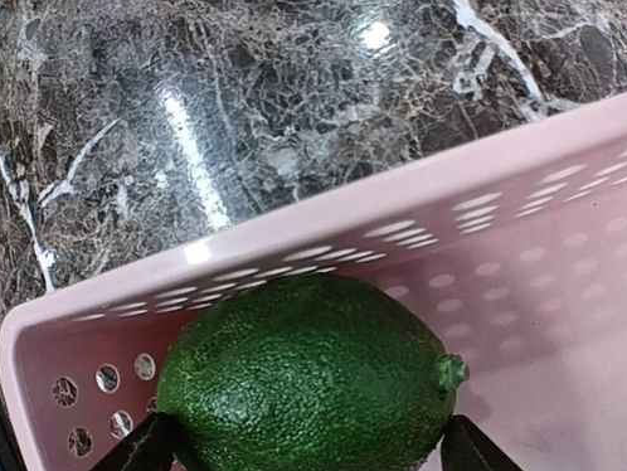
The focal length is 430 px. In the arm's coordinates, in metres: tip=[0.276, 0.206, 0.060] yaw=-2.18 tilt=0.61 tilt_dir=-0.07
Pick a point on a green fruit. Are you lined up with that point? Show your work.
Green fruit: at (306, 384)
Where the gripper would land if lowered vertically: (308, 440)
Offset right in the picture: about 0.005 m
Offset up in the picture: about 0.019 m
Picture right, in the arm's axes = (cos(yaw), sin(yaw)) = (cos(-2.18), sin(-2.18)) = (-0.572, -0.820)
Picture up, in the arm's axes = (-sin(yaw), cos(yaw)) = (0.820, -0.572)
Move = offset right * picture right + offset up * picture up = 0.005 * (-0.572, -0.820) + 0.019 * (0.820, -0.572) = (0.013, -0.015) m
New position = tip + move = (0.276, 0.206) + (0.013, -0.015) = (0.289, 0.191) m
Length of the move = sqrt(0.013^2 + (-0.015)^2) = 0.01985 m
Lined up (within 0.02 m)? 0.01985 < 0.02, so yes
